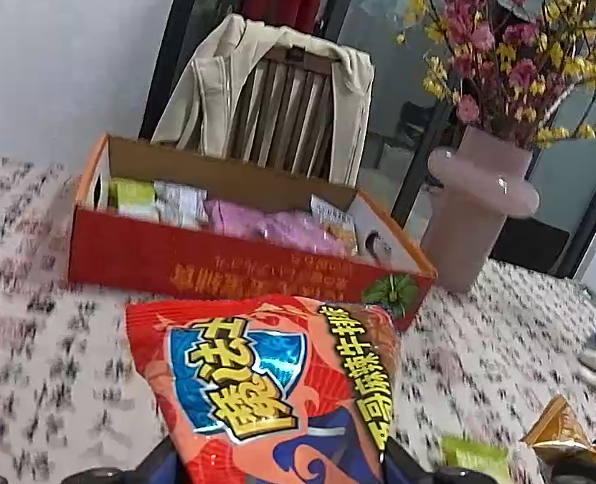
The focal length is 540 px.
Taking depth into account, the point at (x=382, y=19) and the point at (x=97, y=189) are 207.7 cm apart.
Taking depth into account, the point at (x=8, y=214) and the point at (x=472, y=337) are 50.2 cm apart.
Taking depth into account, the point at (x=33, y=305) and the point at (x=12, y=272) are 5.0 cm apart.
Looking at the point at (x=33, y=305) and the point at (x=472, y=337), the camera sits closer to the point at (x=33, y=305).
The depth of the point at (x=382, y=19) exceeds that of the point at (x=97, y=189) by 175.0 cm.
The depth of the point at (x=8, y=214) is 48.1 cm.
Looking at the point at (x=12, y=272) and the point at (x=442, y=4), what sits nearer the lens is the point at (x=12, y=272).
